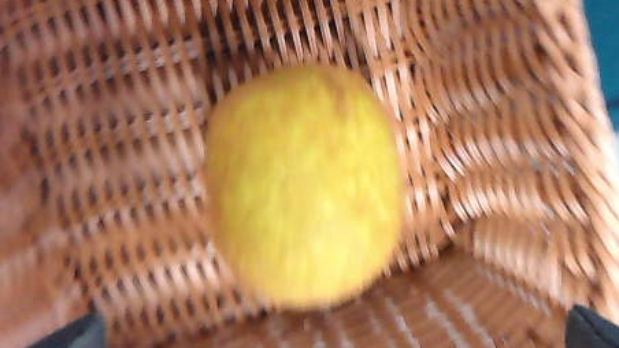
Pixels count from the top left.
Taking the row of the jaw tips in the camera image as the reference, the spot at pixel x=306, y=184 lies above it.
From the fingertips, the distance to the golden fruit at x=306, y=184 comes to 0.05 m.
